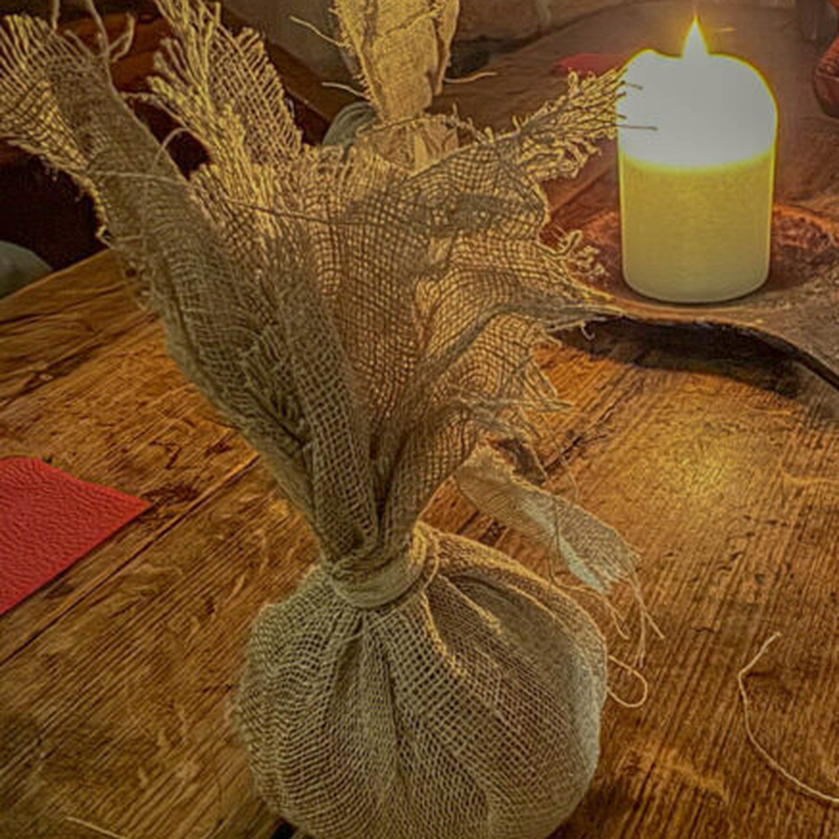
Which lies at the greater depth: the white pillar candle at [695, 175] or the loose straw strand?
(A) the loose straw strand (B) the white pillar candle
=> (B)
How far from the camera would you say the wooden candle plate is?
(A) 20 inches (B) 38 inches (C) 10 inches
=> (A)
Pixel [813, 692] nearer to the lens than pixel [480, 269]?
(A) No (B) Yes
=> (A)
Checking: how far is the loose straw strand at [815, 786] from the wooden candle plate at [815, 331]?
(A) 16 inches (B) 9 inches
=> (B)
